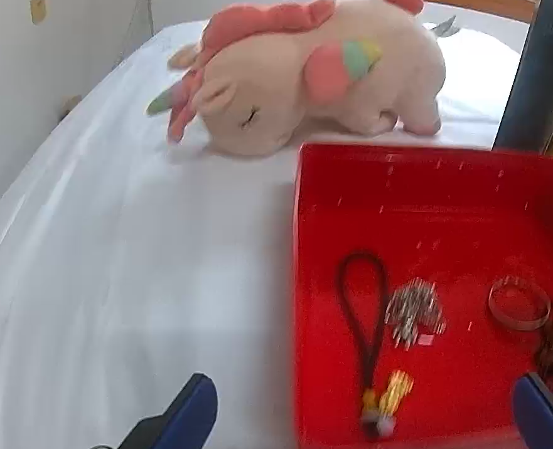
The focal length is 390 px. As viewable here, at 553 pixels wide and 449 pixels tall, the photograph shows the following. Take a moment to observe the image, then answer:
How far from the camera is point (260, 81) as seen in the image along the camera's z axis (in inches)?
12.94

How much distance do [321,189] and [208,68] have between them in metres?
0.15

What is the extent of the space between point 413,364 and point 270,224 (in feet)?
0.53

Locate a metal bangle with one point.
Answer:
(518, 303)

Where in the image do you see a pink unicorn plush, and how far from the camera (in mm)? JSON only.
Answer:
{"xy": [294, 65], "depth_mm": 333}

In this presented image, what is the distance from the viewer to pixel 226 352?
237 mm

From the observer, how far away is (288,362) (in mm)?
227

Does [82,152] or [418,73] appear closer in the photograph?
[418,73]

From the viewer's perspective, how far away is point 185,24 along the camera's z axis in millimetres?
1006

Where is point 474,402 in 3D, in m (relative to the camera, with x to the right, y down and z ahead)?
(0.116, 0.107, 0.190)

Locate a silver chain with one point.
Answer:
(413, 313)

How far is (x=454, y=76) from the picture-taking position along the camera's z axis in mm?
607

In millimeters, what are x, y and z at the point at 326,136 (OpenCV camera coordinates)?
(54, -100, 429)

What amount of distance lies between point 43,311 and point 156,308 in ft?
0.36

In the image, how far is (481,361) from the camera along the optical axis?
0.21 meters

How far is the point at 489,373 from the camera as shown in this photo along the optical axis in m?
0.20

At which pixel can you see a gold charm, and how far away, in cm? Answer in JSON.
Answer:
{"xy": [395, 394], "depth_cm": 19.9}

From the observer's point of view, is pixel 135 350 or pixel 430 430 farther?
pixel 135 350

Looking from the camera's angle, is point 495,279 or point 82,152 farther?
point 82,152

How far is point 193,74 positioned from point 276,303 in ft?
0.76

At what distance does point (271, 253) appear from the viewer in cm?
29.8

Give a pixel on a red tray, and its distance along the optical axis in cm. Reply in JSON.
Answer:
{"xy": [313, 190], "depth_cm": 31.9}
